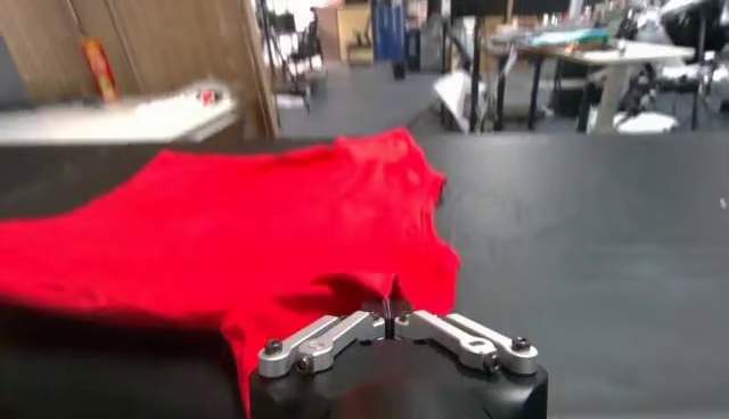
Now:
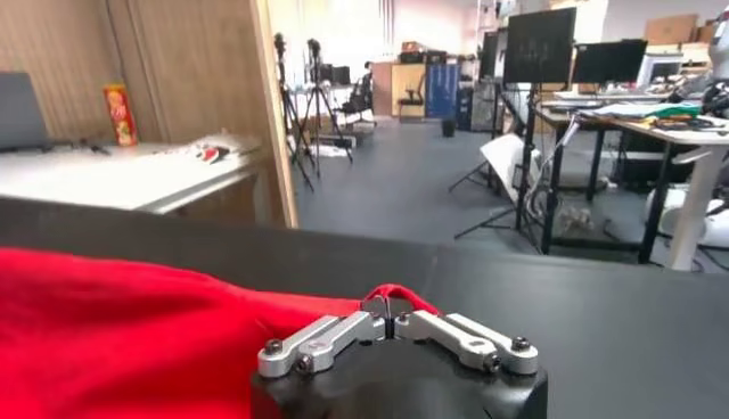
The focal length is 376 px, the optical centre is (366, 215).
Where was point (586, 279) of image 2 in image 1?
[516, 140]
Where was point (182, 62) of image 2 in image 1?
[153, 12]
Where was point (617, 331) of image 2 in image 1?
[533, 158]
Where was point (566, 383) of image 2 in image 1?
[505, 179]
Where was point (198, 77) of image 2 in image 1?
[171, 28]
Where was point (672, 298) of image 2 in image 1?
[564, 143]
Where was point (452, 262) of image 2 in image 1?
[433, 140]
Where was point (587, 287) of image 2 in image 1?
[517, 143]
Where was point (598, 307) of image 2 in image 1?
[523, 150]
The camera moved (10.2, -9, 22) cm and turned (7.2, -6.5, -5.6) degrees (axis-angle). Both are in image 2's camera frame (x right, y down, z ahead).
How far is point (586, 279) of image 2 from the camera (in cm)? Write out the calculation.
Same point in image 1: (516, 140)
Lens distortion: small
Without the rotation = (516, 140) rotated by (-7.2, 6.5, 5.6) degrees = (570, 203)
Disparity in y = 203 − 279 = -76 px
Pixels from centre = 203 − 215 = -12 px
Depth = (focal length × move down − pixels from centre × move ahead) ÷ disparity = (376 × (-9) − (-12) × 22) ÷ (-76) = (-3384 − (-264)) ÷ (-76) = -3120 ÷ (-76) = 41.1 cm
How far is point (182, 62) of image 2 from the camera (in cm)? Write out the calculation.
Same point in image 1: (153, 12)
Lens distortion: small
Without the rotation = (153, 12) rotated by (-7.2, 6.5, 5.6) degrees = (232, 62)
Disparity in x = 232 − 182 = 50 px
Pixels from centre = 232 − 366 = -134 px
Depth = (focal length × move right − pixels from centre × move ahead) ÷ disparity = (376 × 10.2 − (-134) × 22) ÷ 50 = (3835.2 − (-2948)) ÷ 50 = 6783.2 ÷ 50 = 135.7 cm
